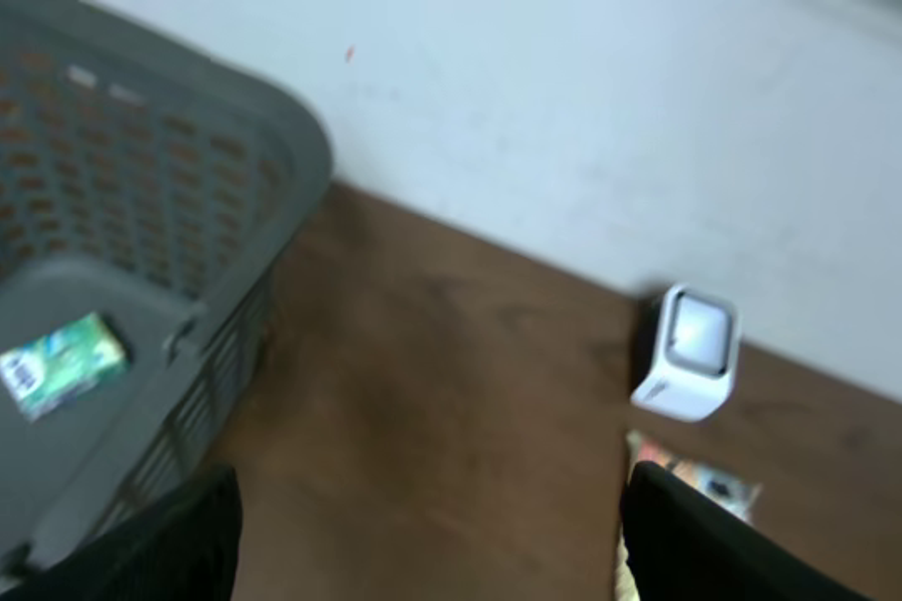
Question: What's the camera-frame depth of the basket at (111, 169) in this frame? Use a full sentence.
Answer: The estimated depth of the basket from the camera is 0.393 m.

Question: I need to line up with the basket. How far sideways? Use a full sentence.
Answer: The lateral shift required before the jaws line up with the basket is 0.232 m to the left.

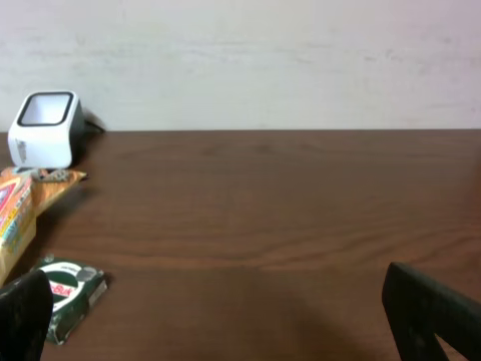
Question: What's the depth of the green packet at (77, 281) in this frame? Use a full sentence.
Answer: The estimated depth of the green packet at (77, 281) from the camera is 0.276 m.

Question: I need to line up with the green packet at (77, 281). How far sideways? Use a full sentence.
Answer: The lateral shift required before the jaws line up with the green packet at (77, 281) is 0.115 m to the left.

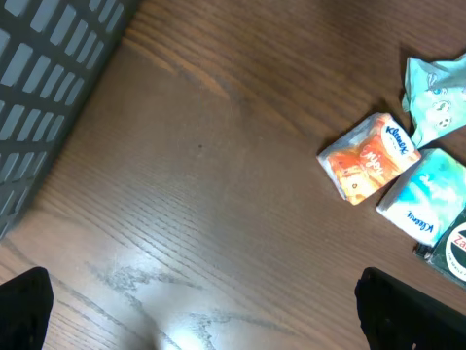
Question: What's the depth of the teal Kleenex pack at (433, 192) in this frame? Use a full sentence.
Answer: The estimated depth of the teal Kleenex pack at (433, 192) from the camera is 0.272 m.

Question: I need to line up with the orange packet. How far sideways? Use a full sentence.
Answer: The lateral shift required before the jaws line up with the orange packet is 0.149 m to the right.

